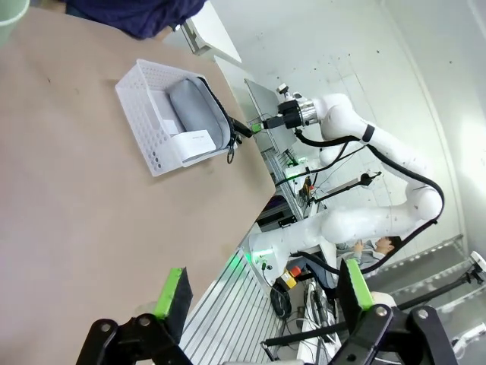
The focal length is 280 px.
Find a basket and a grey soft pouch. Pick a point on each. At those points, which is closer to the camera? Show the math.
Basket: at (140, 90), depth ≈ 43.7 cm
Grey soft pouch: at (200, 112), depth ≈ 62.0 cm
Comparison: 43.7 < 62.0
Closer to the camera: basket
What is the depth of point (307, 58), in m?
3.083
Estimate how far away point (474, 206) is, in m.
2.419
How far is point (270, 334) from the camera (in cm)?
92.2
